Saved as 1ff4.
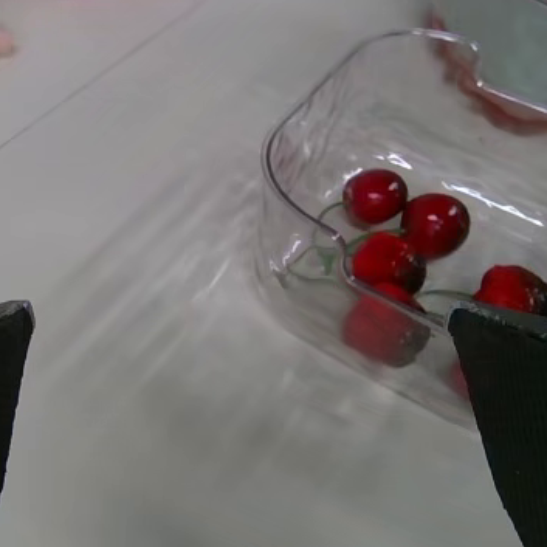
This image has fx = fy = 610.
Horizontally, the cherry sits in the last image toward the right.
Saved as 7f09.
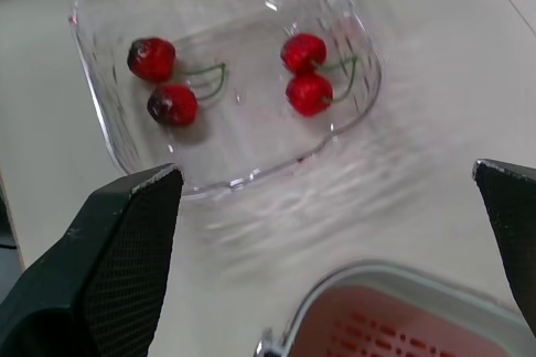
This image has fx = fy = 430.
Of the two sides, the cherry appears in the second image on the left.
